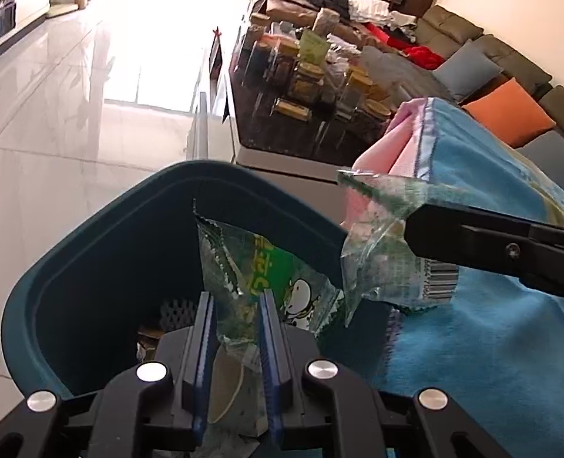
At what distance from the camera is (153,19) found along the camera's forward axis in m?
2.486

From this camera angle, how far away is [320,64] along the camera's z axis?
1.083 metres

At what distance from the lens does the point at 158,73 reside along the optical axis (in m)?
1.815

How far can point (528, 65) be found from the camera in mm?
1905

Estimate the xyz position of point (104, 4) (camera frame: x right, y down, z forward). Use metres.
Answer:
(-1.522, -2.006, 2.479)

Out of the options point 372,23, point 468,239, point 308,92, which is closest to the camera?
point 468,239

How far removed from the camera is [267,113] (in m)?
1.012

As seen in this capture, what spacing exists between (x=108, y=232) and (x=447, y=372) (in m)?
0.236

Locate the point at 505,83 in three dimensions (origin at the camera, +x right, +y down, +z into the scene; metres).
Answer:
(1.500, -0.909, 1.898)

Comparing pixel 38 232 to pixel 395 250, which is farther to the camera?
pixel 38 232

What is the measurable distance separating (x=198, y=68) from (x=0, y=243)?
1632 mm

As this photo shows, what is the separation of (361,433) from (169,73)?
2.125m

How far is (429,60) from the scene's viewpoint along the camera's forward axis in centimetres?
239.4

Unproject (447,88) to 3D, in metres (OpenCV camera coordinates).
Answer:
(1.156, -0.924, 2.145)

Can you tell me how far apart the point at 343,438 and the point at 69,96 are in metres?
1.778

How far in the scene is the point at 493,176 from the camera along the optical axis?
0.288 meters

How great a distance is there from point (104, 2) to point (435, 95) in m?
2.868

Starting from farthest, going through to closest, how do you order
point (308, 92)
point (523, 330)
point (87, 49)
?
point (87, 49), point (308, 92), point (523, 330)

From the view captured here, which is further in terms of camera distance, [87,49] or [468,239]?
[87,49]

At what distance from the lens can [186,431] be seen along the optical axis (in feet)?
0.201

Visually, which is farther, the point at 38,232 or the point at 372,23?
the point at 372,23

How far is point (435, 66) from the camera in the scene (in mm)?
2398

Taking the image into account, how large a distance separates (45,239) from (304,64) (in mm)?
936
